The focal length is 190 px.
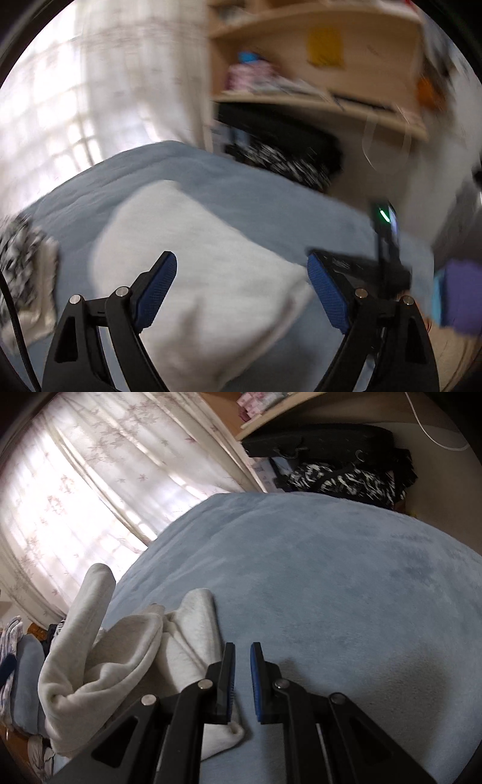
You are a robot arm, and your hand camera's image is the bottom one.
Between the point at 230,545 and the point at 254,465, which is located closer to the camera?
the point at 230,545

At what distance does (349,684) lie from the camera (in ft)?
0.356

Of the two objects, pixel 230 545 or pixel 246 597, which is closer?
pixel 246 597

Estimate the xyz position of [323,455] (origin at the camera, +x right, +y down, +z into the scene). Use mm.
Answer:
(303, -531, 477)

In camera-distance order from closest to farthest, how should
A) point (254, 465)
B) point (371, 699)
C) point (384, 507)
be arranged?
point (371, 699), point (384, 507), point (254, 465)

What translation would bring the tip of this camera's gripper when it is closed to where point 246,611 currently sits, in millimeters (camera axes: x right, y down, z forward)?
(4, -23, 96)

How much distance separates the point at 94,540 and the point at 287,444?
1.336m

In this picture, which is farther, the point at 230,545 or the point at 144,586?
the point at 144,586

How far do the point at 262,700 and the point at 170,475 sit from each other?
51.03 inches

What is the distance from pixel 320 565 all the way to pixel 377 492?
1.674 feet

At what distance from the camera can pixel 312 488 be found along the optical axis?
1.892ft

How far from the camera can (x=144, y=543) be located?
3.789ft

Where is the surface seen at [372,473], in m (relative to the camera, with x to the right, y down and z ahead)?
(0.428, -0.414, 0.377)

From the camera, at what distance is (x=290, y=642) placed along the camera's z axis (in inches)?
6.45

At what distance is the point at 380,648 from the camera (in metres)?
0.109

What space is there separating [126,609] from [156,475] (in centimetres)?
90.7

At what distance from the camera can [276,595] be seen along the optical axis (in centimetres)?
21.2

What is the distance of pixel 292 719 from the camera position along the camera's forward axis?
2.17 inches

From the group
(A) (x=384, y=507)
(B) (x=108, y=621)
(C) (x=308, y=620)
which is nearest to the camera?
(C) (x=308, y=620)

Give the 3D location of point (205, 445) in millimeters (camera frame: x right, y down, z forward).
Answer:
(-218, -923, 796)

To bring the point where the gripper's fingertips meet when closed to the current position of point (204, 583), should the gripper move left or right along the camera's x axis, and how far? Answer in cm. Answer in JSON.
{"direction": "left", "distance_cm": 6.9}

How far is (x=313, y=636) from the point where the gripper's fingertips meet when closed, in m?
0.067

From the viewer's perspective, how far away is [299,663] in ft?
0.475

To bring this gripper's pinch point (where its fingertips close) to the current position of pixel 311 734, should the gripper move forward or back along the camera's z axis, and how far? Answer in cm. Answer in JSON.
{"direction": "back", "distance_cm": 8.2}

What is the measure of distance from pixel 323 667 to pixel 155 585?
1.661 feet

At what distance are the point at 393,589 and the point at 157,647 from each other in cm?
24.9

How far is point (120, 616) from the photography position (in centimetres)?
55.0
